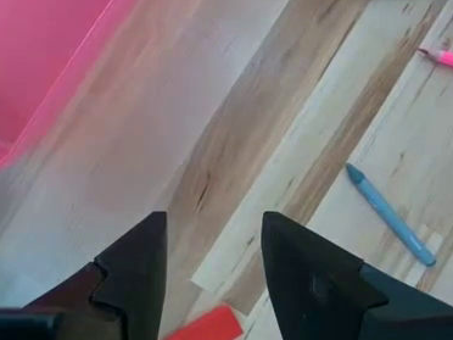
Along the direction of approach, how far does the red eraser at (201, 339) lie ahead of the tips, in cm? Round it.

Approx. 9 centimeters

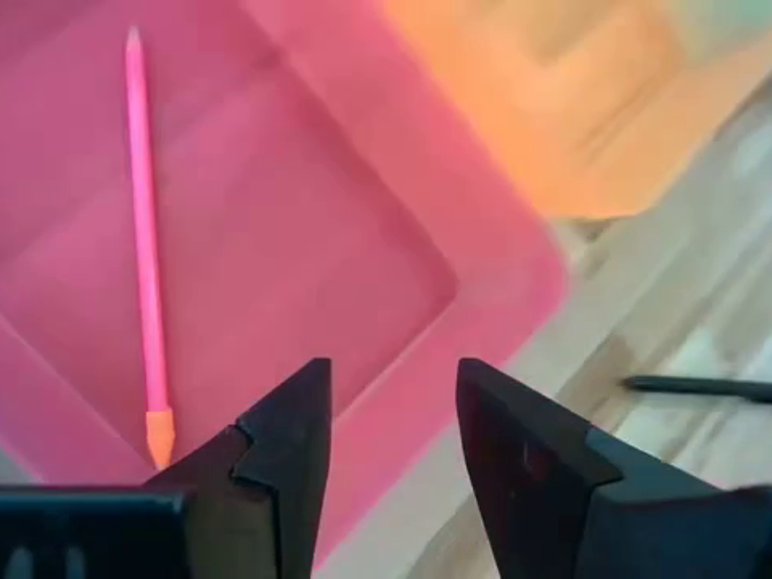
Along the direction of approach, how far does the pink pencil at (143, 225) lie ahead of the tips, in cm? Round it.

Approx. 12 centimeters

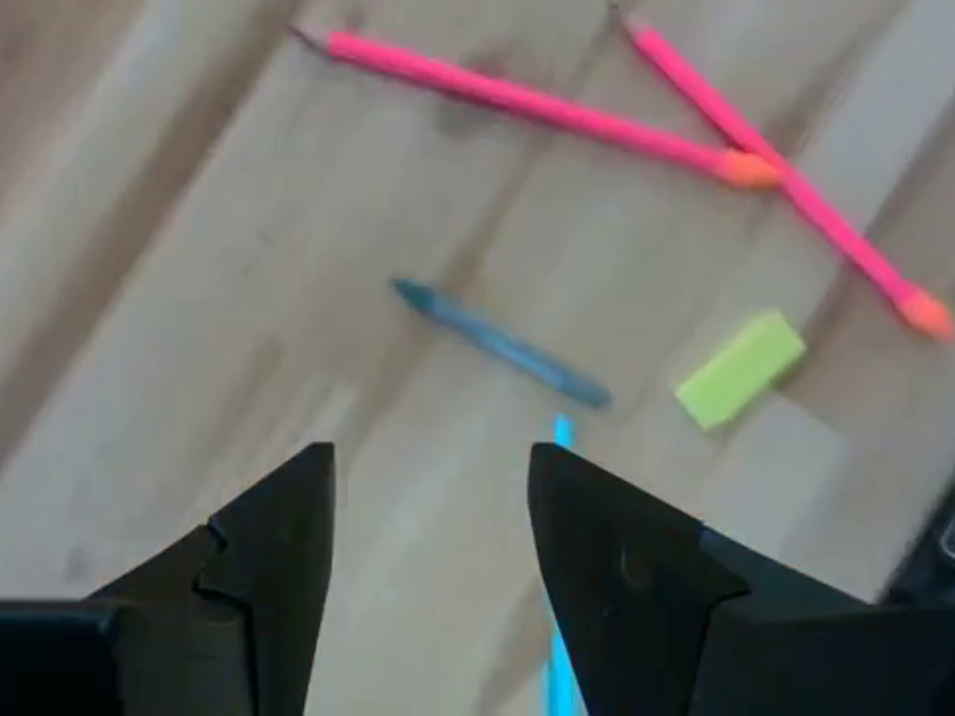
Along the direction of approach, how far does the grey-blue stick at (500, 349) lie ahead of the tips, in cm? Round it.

Approx. 12 centimeters

